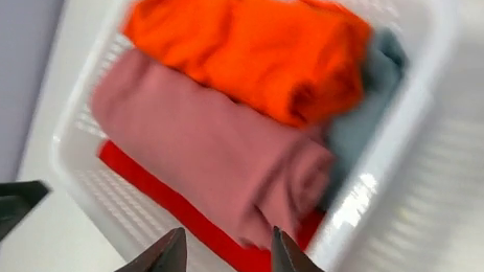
[request] Does the TCP fall short of the orange cloth at column 287, row 58 after 10 cm along its heading? Format: JSON
[reply] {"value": true}
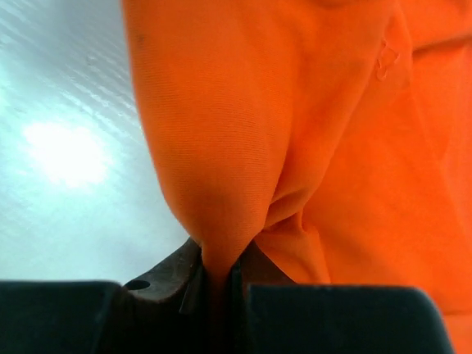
[request] Does the TCP fall short of the orange cloth at column 315, row 119 after 2 cm along its heading? Format: JSON
[reply] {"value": true}
